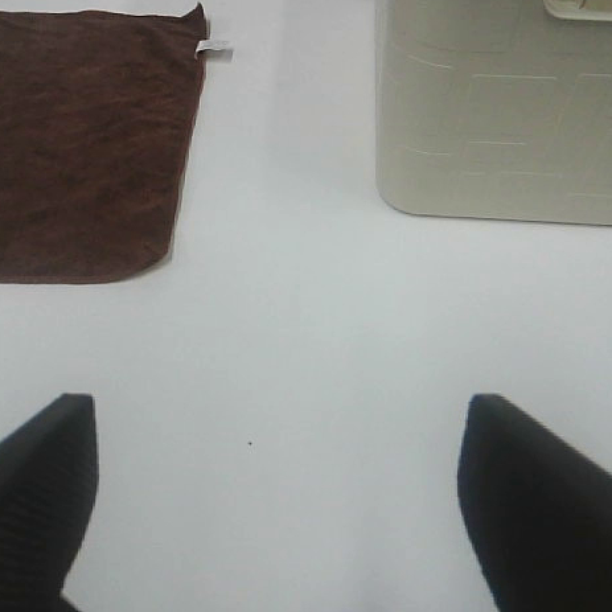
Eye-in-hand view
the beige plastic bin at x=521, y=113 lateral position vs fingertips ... right: 5.2 inches
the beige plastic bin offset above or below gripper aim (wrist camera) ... up: 1.0 inches
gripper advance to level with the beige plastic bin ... 9.9 inches
